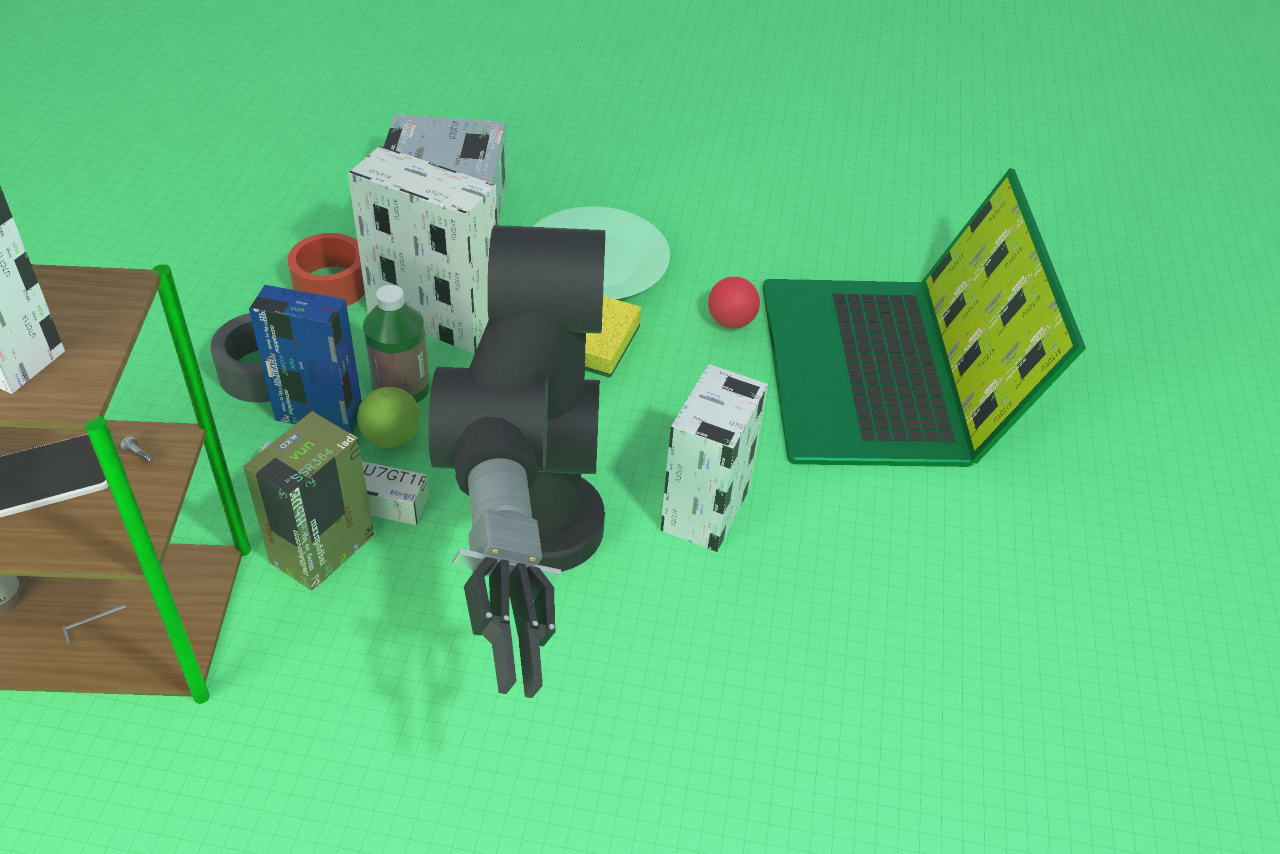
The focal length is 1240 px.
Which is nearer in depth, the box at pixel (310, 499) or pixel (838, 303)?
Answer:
the box at pixel (310, 499)
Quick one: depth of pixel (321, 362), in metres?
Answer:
approximately 1.36 meters
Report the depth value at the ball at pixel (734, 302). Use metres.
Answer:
approximately 1.55 meters
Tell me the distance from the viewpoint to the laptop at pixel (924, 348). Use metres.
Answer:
approximately 1.57 meters
